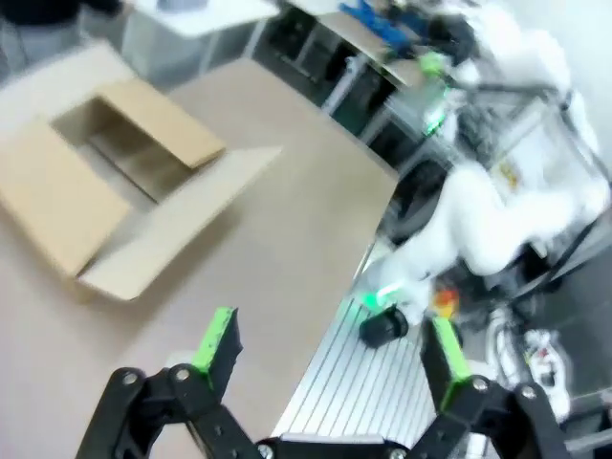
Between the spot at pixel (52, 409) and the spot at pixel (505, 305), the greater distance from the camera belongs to the spot at pixel (505, 305).
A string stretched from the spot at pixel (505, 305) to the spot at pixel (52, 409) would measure 48.8 inches.
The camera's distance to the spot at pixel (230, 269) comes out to 23.8 inches.
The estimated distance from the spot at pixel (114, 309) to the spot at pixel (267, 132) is 21.9 inches.
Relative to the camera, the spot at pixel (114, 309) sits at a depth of 18.4 inches.
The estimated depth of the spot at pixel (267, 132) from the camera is 32.8 inches.
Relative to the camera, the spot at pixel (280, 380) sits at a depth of 21.3 inches.
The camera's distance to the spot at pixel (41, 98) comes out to 16.9 inches.
